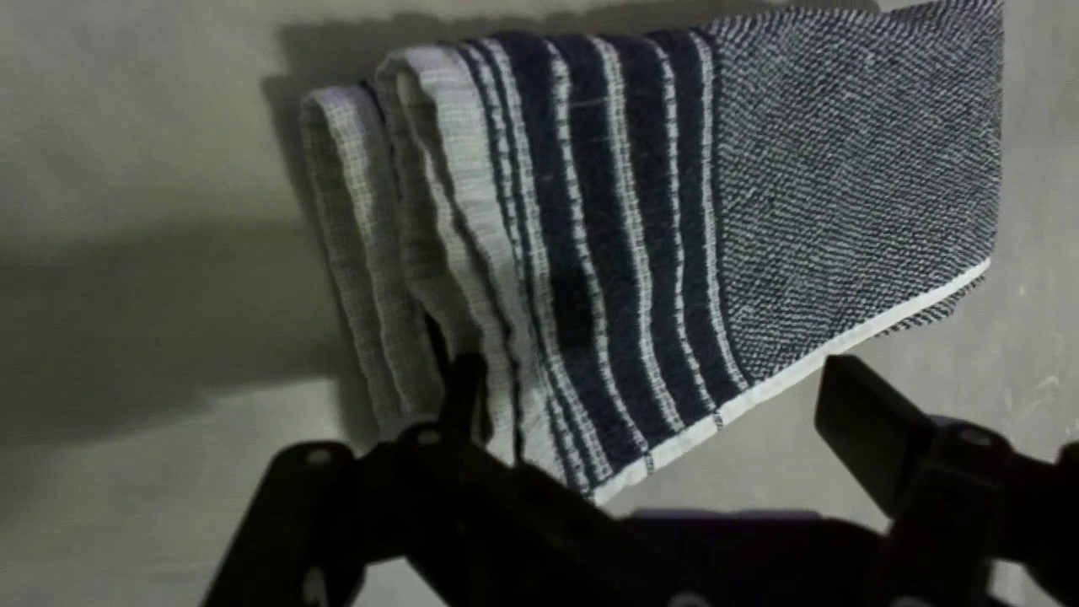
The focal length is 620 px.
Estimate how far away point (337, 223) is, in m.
0.168
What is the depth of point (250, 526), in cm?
9.1
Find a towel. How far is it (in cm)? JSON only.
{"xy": [851, 185], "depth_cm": 26.4}
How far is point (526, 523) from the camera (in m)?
0.085
